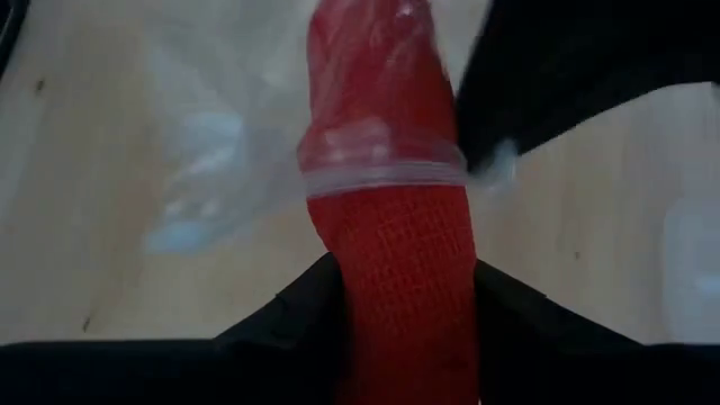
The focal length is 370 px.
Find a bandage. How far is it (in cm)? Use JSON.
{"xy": [387, 248], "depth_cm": 8.7}
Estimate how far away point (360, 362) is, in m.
0.09
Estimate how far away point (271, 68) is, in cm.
24.7
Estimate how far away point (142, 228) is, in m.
0.23
